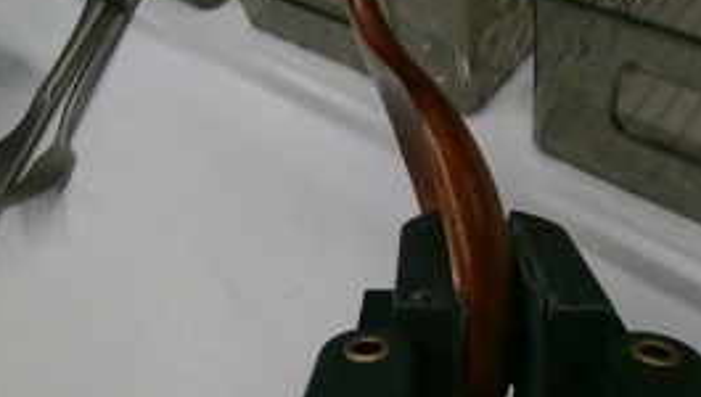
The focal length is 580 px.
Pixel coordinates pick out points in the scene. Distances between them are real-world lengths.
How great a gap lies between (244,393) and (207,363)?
0.020m

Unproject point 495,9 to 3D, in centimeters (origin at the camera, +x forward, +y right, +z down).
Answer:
(22.1, 5.7, -7.4)

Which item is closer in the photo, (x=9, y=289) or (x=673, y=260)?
(x=673, y=260)

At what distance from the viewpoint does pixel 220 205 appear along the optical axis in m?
0.255

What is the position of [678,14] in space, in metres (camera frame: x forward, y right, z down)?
(0.255, 0.154, -0.087)

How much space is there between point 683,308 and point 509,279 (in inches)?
5.17

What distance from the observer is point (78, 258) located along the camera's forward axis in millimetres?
259

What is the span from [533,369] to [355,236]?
15.7cm

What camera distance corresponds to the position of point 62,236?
0.879ft

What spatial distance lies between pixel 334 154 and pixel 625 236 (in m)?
0.125

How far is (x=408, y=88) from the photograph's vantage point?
0.304ft

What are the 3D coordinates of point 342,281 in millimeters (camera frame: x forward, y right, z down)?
(217, -2, 31)

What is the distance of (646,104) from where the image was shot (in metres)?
0.225

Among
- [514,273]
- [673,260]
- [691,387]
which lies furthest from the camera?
[673,260]

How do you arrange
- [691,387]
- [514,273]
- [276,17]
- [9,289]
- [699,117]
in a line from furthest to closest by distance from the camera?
[276,17] > [9,289] > [699,117] > [514,273] > [691,387]

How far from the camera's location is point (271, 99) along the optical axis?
0.288 m

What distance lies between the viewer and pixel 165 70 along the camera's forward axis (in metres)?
0.322

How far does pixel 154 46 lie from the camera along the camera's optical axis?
33.7cm

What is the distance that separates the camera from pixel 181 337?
0.221m

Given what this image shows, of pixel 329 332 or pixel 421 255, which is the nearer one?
pixel 421 255

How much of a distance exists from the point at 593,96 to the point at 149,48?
9.82 inches

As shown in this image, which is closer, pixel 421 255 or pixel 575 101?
pixel 421 255

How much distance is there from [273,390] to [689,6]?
0.250 metres
